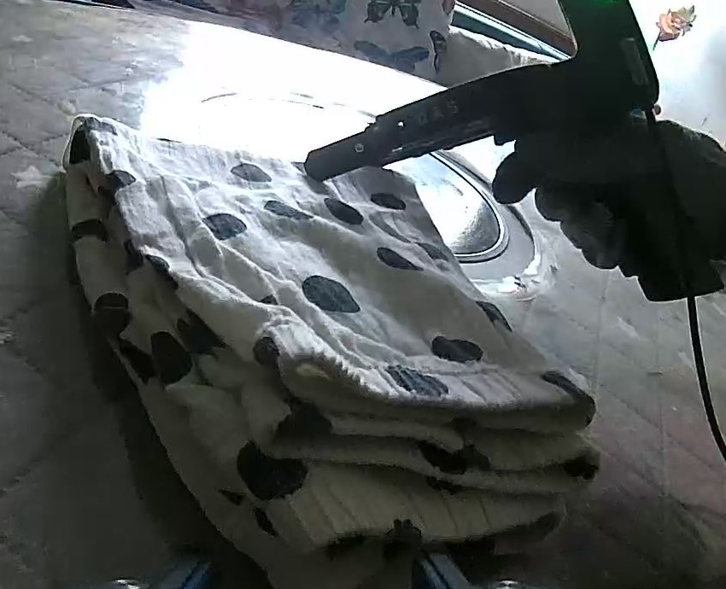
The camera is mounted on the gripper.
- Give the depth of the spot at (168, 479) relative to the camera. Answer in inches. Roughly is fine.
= 7
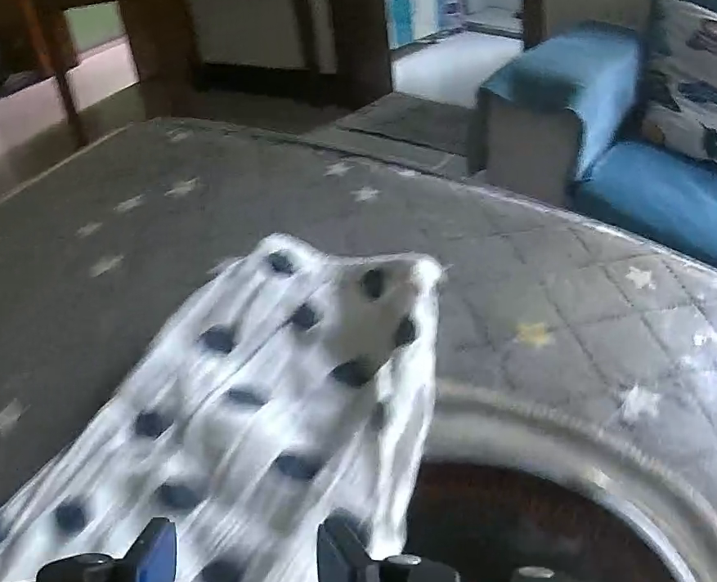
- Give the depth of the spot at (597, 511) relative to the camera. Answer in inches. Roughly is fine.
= 10
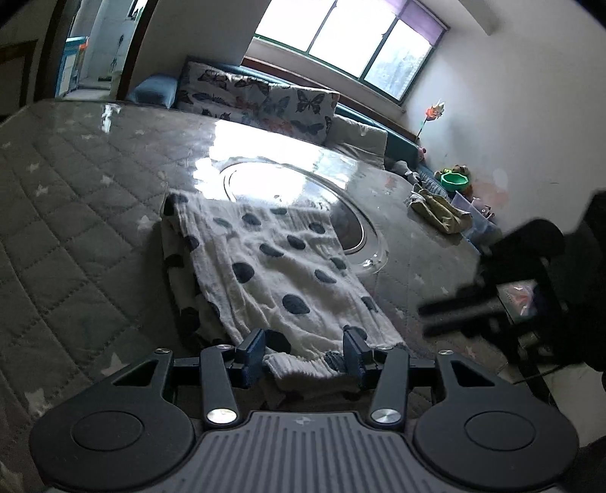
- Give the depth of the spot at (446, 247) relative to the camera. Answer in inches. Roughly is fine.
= 27
